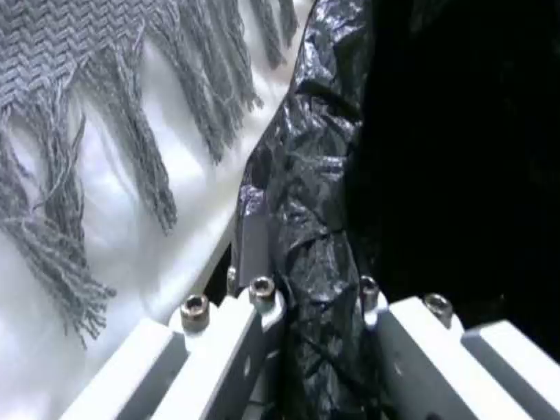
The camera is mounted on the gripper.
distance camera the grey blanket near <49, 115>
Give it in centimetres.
17.3 centimetres
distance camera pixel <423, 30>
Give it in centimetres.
18.8 centimetres
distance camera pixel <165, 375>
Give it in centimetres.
7.9 centimetres
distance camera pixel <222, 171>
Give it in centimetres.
26.5 centimetres
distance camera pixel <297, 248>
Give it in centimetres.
10.3 centimetres
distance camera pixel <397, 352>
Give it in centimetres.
8.7 centimetres
